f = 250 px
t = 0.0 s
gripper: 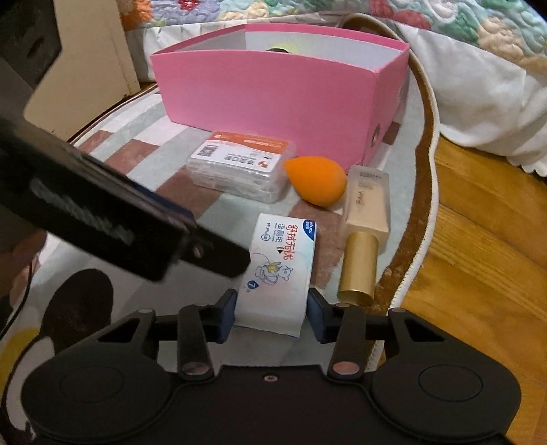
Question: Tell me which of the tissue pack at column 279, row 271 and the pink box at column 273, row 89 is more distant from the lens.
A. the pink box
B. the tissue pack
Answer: A

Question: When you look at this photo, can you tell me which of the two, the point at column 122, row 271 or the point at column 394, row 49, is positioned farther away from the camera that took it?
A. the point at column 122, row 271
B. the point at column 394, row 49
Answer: B

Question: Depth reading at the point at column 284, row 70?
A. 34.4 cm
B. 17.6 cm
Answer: B

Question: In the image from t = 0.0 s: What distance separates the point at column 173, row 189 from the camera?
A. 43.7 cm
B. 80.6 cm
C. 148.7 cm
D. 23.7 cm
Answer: D

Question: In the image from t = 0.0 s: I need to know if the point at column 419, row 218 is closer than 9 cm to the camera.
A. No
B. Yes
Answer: A

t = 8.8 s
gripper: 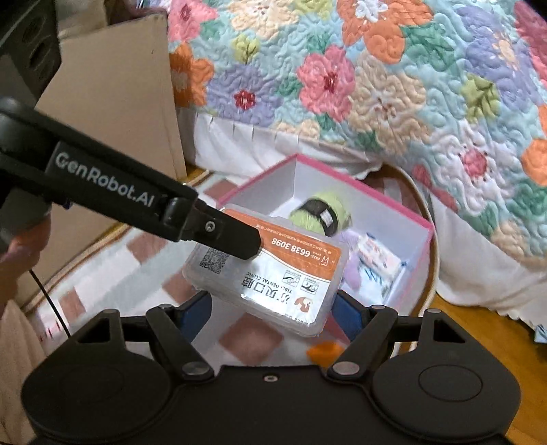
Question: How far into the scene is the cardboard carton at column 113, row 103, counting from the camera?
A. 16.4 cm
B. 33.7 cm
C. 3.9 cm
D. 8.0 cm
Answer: B

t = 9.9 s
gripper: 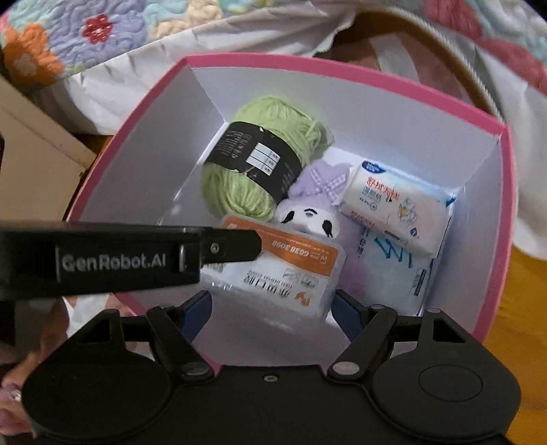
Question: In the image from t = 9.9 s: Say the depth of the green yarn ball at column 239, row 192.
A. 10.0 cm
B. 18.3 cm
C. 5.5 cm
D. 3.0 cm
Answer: B

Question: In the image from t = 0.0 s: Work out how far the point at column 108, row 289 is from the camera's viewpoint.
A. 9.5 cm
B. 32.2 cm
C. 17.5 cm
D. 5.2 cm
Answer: C

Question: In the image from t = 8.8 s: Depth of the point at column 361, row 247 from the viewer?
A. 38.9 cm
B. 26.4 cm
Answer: A

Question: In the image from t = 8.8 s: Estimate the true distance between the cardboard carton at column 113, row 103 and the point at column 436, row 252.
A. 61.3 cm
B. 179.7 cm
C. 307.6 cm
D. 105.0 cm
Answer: A

